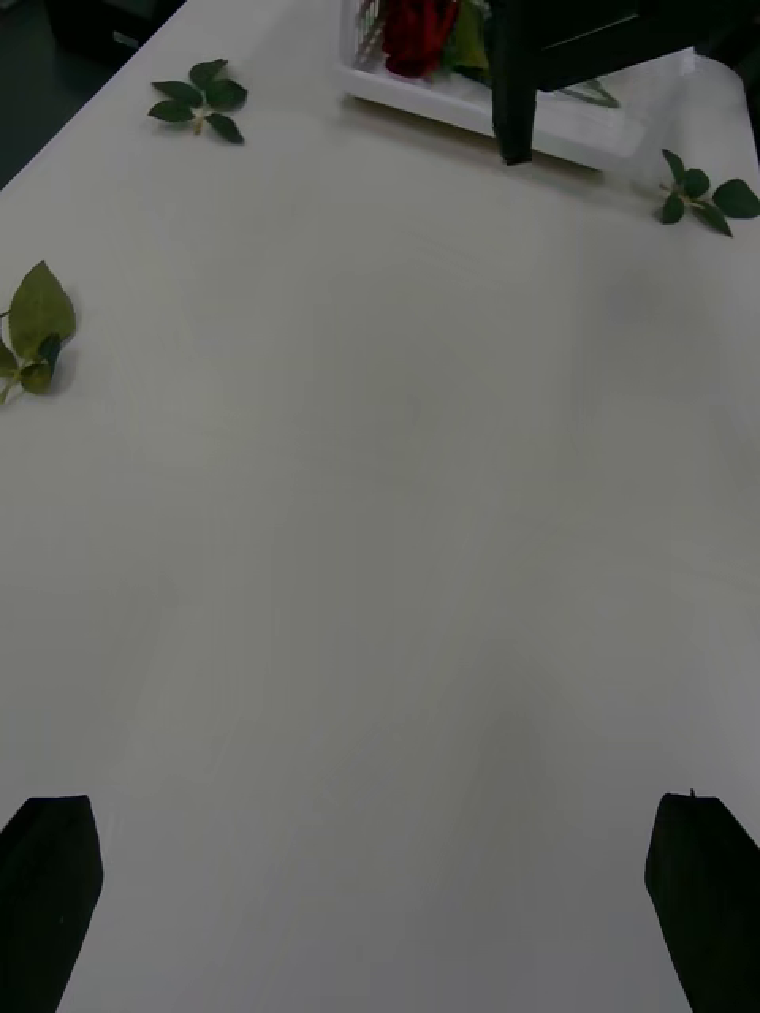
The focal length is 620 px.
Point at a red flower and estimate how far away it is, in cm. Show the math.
Position in the image: (412, 37)
Endpoints: (383, 38), (447, 38)
Size in pixels = 447 - 383 = 64 px
True size ≈ 7.0 cm
Distance = focal length · true size / size in pixels = 620 · 7.0 / 64 = 67.8 cm
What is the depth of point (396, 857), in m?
0.32
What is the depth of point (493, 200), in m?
0.63
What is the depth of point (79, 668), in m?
0.34
